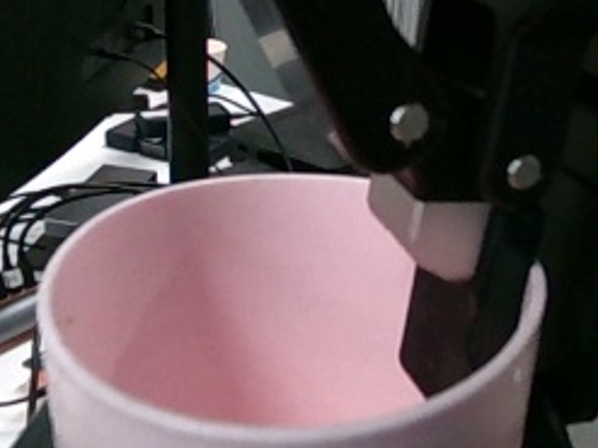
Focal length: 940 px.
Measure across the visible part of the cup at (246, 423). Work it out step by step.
Physical size ≈ 5.7 cm
Endpoints: (54, 423), (524, 423)
Size in pixels = 524 - 54 = 470 px
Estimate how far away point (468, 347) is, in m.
0.129
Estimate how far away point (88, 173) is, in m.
1.121
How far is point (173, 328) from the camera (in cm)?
14.5
